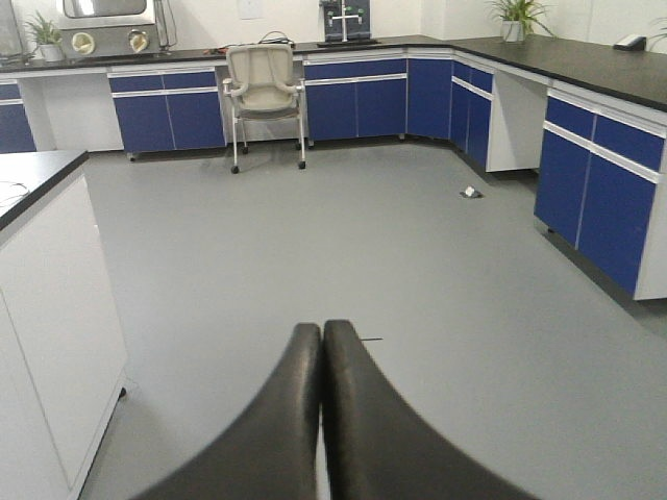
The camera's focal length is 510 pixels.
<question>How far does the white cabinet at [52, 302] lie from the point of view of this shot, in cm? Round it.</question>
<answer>117</answer>
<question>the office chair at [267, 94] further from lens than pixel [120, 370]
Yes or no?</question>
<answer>yes</answer>
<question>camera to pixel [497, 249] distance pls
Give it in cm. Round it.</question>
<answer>235</answer>
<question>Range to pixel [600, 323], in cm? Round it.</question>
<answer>172</answer>
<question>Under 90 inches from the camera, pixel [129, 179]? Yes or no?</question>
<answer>no</answer>
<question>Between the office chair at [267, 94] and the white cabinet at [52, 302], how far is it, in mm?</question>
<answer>2568</answer>
